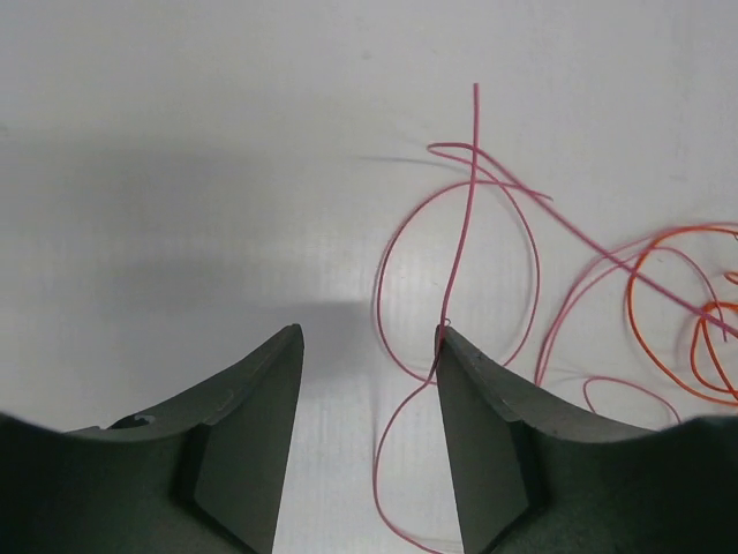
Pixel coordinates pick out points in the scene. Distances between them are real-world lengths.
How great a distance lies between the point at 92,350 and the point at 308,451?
0.090m

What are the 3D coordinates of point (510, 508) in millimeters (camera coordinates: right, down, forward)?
(22, 36, 72)

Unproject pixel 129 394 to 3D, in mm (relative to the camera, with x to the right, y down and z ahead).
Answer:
(-89, 40, 164)

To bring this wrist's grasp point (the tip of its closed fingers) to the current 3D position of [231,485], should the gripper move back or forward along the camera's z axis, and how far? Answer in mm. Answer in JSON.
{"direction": "back", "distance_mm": 70}

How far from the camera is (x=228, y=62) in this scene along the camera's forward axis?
168 millimetres

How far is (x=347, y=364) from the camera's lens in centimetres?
18.7

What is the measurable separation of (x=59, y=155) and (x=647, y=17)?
269 mm

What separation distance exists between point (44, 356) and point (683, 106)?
1.015 ft

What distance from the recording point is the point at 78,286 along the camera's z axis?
0.157 metres

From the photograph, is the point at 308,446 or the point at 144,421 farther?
the point at 308,446

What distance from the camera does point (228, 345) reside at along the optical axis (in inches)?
6.82

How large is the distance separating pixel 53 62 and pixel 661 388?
305mm

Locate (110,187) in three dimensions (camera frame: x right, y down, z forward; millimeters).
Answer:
(-93, -34, 159)

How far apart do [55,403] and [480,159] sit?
191 mm

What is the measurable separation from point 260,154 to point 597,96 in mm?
164

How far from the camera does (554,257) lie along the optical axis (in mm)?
214

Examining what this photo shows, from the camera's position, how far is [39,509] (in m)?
0.039

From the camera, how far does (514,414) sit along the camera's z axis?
77 mm

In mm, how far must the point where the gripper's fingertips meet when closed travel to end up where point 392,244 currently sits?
53

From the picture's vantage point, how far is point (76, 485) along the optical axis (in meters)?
0.044

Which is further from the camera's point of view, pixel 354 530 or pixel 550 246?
pixel 550 246

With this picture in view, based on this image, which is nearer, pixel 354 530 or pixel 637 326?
pixel 354 530

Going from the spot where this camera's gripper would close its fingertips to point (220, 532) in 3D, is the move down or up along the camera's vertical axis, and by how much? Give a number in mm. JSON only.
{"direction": "down", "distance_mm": 24}

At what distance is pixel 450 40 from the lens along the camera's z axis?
0.633ft

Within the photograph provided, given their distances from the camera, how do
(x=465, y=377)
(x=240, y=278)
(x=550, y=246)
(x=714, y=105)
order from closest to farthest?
(x=465, y=377) → (x=240, y=278) → (x=550, y=246) → (x=714, y=105)

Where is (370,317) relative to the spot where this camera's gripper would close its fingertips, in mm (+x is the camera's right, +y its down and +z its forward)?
(1, -3, 40)

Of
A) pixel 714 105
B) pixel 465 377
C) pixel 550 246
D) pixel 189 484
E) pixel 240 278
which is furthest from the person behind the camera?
pixel 714 105
